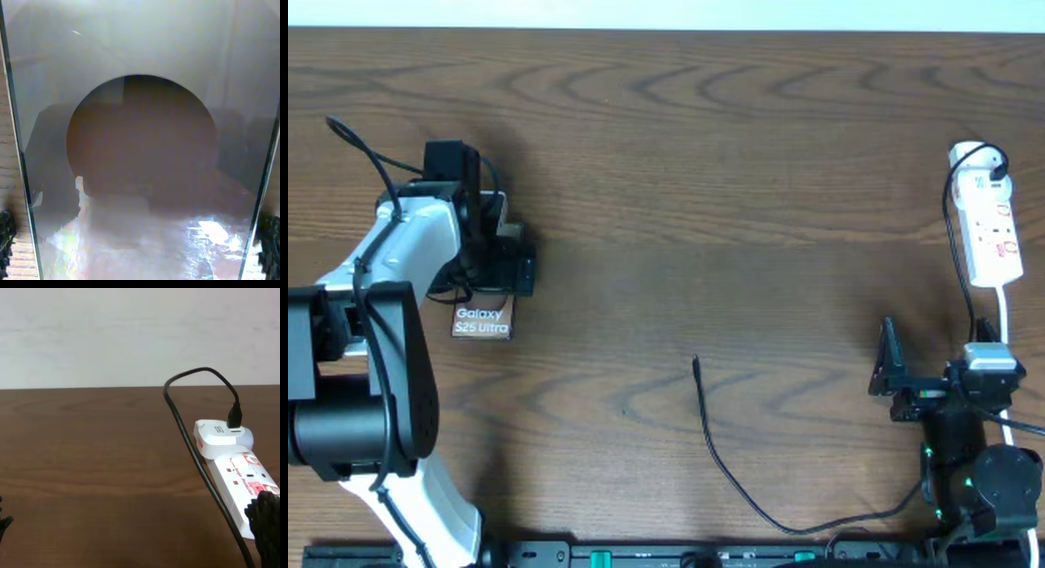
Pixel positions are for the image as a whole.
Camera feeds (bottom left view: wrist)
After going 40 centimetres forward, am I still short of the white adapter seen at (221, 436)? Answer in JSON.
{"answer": false}
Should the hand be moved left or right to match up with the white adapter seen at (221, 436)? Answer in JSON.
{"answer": "right"}
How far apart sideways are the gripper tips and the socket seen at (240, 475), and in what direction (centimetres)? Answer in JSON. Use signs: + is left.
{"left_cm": -14.8}
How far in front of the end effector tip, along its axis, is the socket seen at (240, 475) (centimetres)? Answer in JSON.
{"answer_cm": 19.0}
